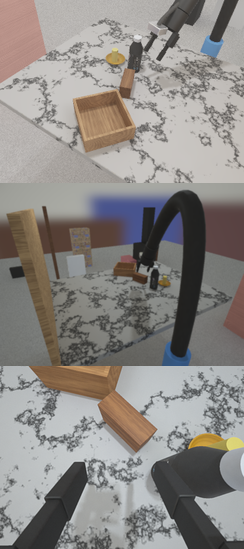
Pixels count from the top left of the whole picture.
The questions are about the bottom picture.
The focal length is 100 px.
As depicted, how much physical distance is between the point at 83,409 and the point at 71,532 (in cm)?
25.9

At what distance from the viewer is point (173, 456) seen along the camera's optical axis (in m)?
0.13

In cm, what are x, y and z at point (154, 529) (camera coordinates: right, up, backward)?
(6.1, -13.6, -19.4)

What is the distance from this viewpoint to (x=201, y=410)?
0.23m

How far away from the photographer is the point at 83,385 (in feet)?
0.69

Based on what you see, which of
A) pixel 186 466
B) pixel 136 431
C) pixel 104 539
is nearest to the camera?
pixel 186 466

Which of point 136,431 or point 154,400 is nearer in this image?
point 136,431

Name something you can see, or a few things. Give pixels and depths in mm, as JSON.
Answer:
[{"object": "cylinder", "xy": [228, 444], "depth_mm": 155}, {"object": "bottle", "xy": [209, 470], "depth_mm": 80}, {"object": "block", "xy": [126, 420], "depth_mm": 172}]

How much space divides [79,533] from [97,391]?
0.944 ft

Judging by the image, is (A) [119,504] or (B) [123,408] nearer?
(B) [123,408]

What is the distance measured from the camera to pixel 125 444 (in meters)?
0.22

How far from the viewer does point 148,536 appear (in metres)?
0.19

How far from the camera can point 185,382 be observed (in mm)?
244

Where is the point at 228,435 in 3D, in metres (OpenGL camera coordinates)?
(0.229, 0.046, -0.221)

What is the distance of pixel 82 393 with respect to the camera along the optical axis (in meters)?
0.24

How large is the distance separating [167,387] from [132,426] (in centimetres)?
16.3

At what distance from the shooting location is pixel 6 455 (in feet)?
0.73

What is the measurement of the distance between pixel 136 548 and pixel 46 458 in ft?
0.84
